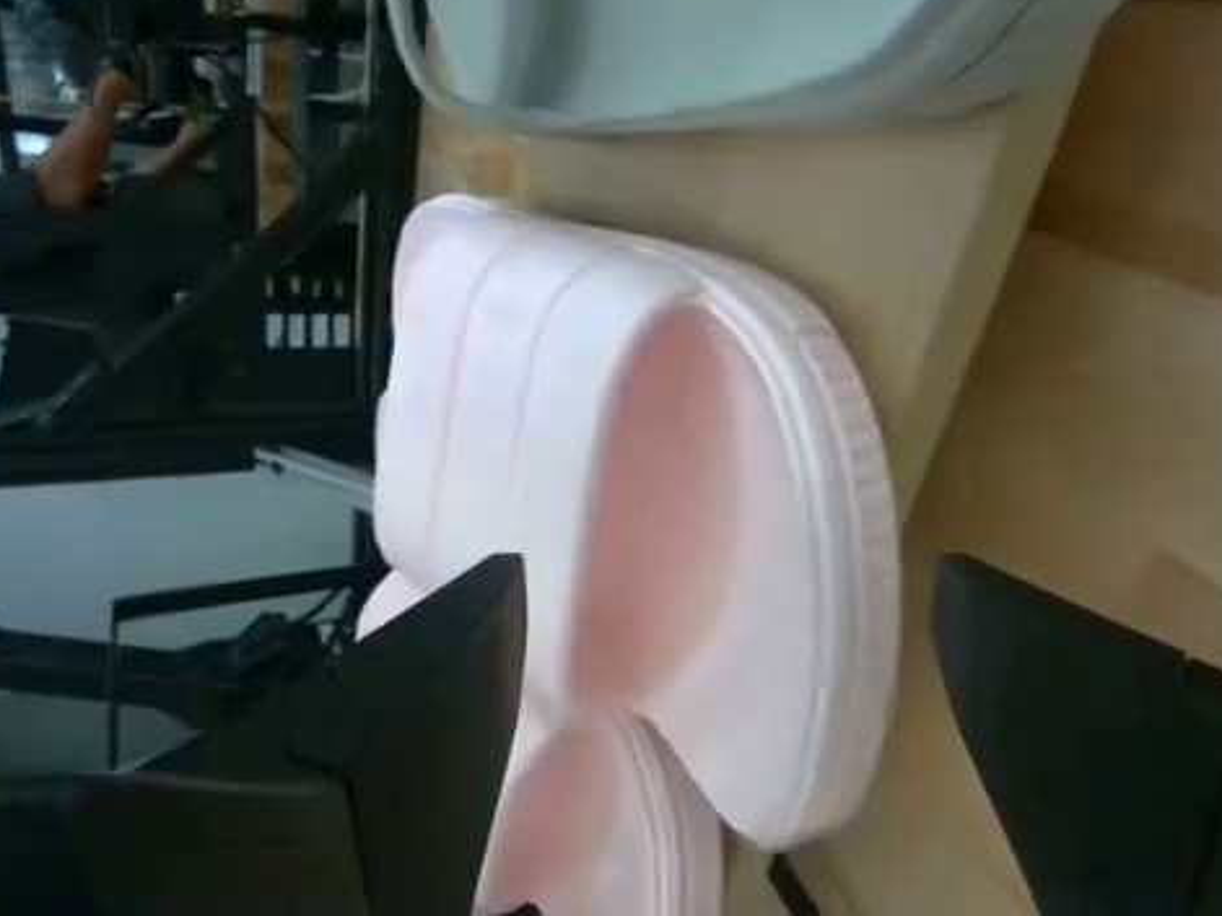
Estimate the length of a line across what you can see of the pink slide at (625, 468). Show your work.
Real size ≈ 15.5 cm
Endpoints: (578, 227), (699, 843)
Size in pixels = √((699 - 578)² + (843 - 227)²) = 628 px
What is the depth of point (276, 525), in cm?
439.7
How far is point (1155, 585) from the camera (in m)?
0.16
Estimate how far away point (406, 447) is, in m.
0.24
